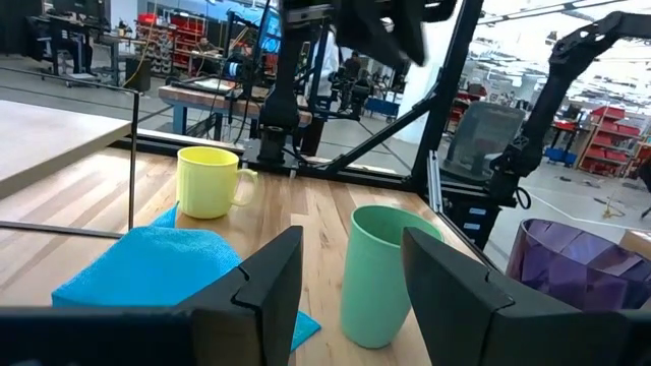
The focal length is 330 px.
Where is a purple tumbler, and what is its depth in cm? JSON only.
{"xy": [566, 262], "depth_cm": 22.2}
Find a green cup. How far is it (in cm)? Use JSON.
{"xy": [376, 305], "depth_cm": 29.2}
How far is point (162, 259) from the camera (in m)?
0.302
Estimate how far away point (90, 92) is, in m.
4.222
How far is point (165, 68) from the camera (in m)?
4.703
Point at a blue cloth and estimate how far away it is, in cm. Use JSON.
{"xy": [166, 260], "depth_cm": 30.1}
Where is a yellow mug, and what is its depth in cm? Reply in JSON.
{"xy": [209, 173], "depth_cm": 45.5}
